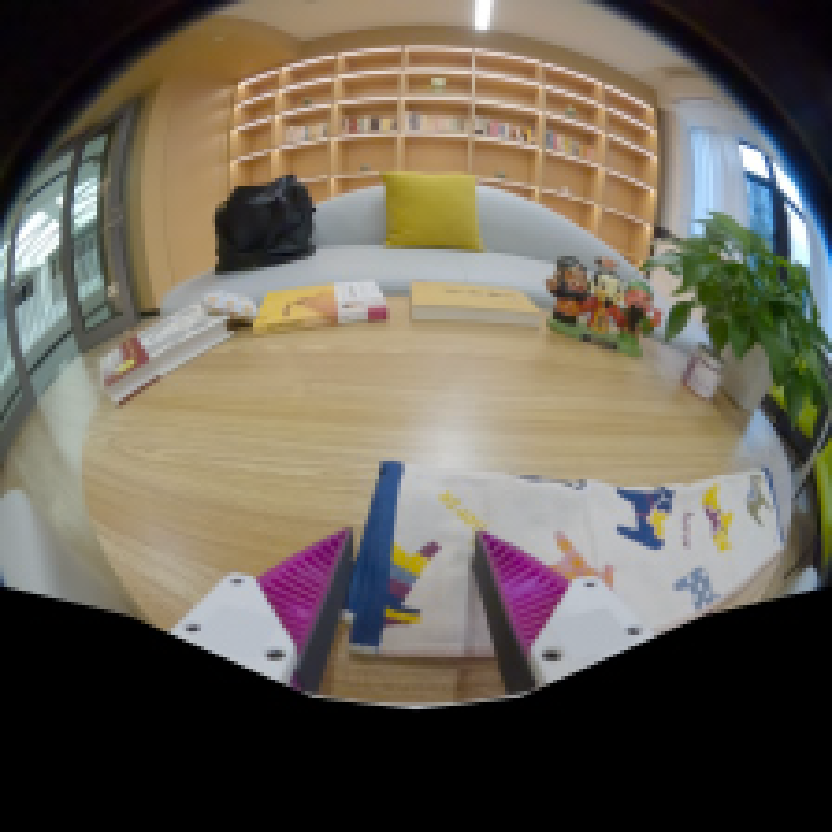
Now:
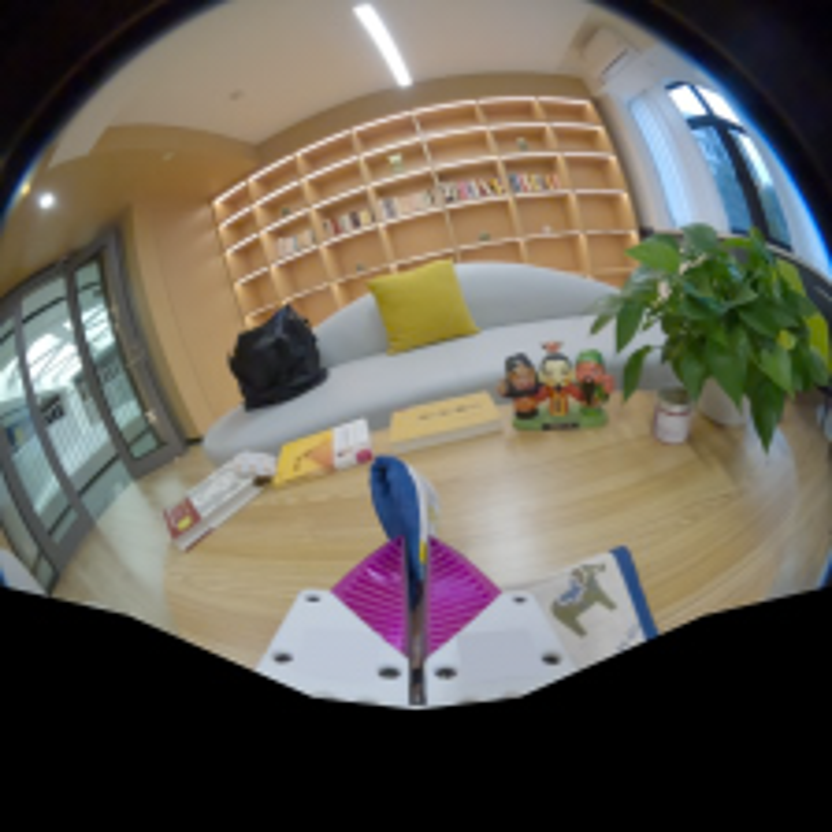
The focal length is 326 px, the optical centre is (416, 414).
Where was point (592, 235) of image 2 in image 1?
[607, 212]
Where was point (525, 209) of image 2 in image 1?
[550, 165]
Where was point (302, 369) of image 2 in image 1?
[291, 238]
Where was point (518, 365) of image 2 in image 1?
[573, 266]
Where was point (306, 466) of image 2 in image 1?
[299, 312]
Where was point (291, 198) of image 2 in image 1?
[318, 92]
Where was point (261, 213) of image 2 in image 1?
[282, 100]
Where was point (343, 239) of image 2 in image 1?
[357, 138]
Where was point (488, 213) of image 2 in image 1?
[512, 156]
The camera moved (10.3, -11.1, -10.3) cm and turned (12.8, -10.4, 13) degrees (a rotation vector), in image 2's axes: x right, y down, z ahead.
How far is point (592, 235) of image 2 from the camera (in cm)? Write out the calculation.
Match in image 1: (607, 212)
Lens distortion: too large to triangulate
Depth ≈ 233.6 cm
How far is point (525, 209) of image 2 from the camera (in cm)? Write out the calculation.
Match in image 1: (550, 165)
Lens distortion: too large to triangulate
Depth ≈ 234.3 cm
